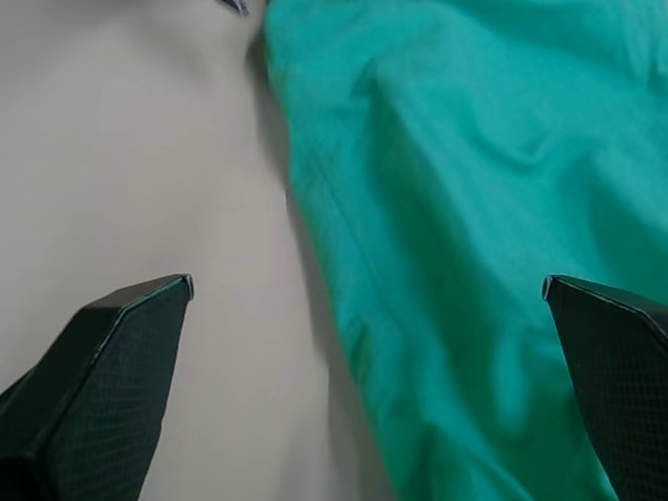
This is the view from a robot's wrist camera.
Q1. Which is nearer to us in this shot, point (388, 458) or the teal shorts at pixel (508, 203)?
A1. point (388, 458)

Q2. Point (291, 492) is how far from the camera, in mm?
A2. 124 millimetres

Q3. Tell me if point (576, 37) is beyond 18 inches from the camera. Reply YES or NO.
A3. NO

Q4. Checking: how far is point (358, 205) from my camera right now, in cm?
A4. 18.0 centimetres

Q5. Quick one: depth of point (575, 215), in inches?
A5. 8.1 inches

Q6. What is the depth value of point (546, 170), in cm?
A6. 21.6 centimetres

